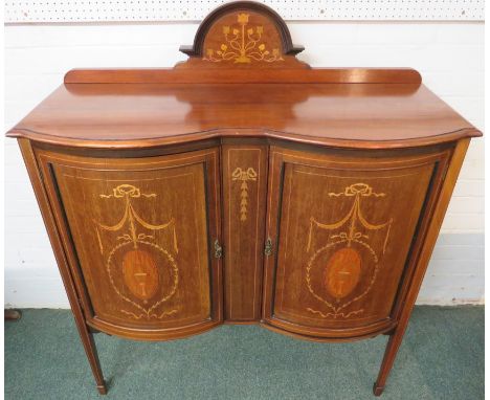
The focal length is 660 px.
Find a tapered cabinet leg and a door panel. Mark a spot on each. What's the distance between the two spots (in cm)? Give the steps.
Tapered cabinet leg: pixel (63, 263), depth ≈ 193.7 cm
Door panel: pixel (339, 239), depth ≈ 186.1 cm
Difference across the image ≈ 80.8 cm
Depth difference = 193.7 − 186.1 = 7.6 cm
Straight-line distance = √(difference across the image² + depth difference²) = √(80.8² + 7.6²) = 81.2 cm
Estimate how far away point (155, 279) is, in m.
1.941
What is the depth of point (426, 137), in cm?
169.8
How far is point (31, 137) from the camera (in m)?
1.691
